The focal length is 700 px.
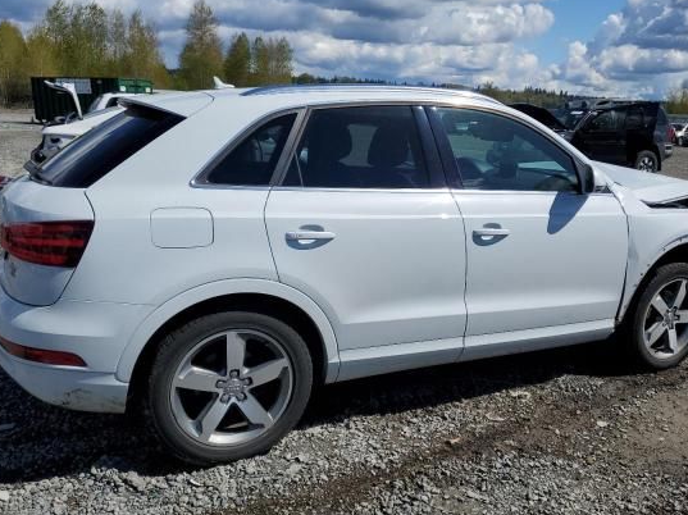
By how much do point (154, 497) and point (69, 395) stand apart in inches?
23.4

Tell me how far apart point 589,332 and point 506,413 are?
2.40 ft

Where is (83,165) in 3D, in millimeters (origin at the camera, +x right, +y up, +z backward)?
(-1186, 417, -3252)

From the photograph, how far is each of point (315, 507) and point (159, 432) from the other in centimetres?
79

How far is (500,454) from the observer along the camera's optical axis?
11.8 ft

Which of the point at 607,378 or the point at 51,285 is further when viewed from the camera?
the point at 607,378

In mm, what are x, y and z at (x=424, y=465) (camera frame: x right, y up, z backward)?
(405, -1045, -3477)

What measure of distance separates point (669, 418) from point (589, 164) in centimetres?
157

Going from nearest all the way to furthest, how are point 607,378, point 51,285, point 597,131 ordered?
point 51,285
point 607,378
point 597,131

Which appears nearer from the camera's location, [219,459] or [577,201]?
[219,459]

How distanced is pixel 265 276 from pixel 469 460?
55.7 inches

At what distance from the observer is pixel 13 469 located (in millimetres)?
3359

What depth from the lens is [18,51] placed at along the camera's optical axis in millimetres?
70981

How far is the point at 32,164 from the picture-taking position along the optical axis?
161 inches

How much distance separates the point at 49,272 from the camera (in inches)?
118

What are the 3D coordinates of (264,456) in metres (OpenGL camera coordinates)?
(-0.40, -1.00, -3.52)

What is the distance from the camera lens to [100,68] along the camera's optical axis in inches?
2831

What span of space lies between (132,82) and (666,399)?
36.6 m

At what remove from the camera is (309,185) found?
134 inches

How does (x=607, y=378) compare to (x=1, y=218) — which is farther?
(x=607, y=378)

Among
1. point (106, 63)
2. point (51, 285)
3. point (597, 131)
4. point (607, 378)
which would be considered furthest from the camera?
point (106, 63)

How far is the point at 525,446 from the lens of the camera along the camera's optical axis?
369 cm

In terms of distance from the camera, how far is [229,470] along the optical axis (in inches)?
134
